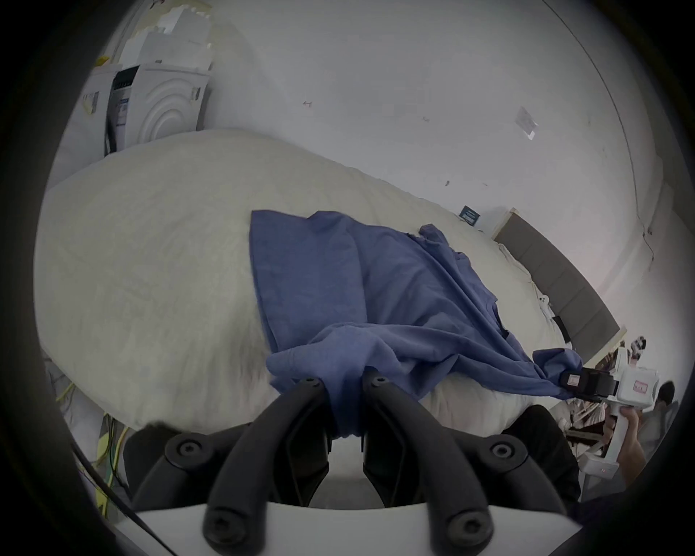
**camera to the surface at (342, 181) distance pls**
66.1 centimetres.

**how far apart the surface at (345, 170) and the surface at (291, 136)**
45.8 centimetres.

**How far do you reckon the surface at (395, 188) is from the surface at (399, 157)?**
24.3 centimetres.

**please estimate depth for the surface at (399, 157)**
107.2 centimetres.

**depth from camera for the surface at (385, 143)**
101.6 centimetres.

